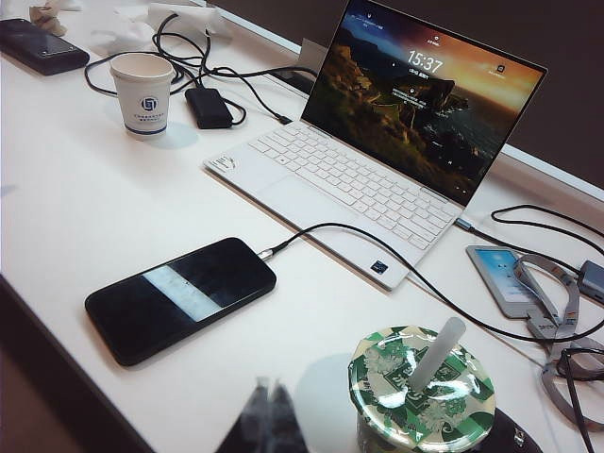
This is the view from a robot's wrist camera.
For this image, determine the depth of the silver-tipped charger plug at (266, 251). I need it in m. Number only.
0.465
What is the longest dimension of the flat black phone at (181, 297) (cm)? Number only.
16.1
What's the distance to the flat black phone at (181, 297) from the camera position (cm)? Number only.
39.5
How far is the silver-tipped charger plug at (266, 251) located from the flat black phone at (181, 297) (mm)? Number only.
107
